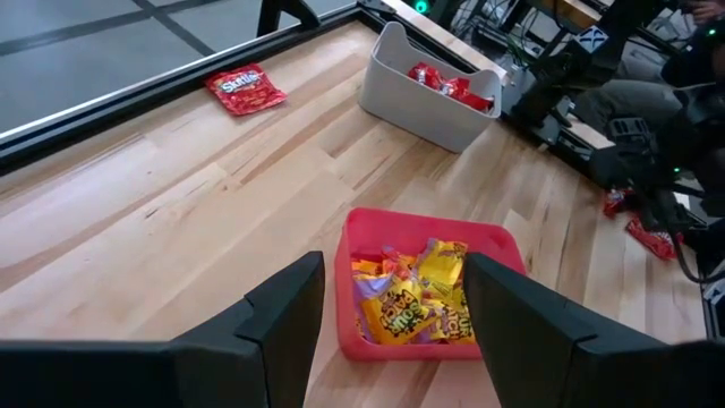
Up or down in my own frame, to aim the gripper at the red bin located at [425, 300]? For pointing at the red bin located at [425, 300], the required vertical shift in the gripper frame is down.
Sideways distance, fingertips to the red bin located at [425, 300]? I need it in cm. Roughly 4.5 cm right for the red bin located at [425, 300].
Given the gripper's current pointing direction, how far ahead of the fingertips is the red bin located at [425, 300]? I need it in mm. 193 mm.
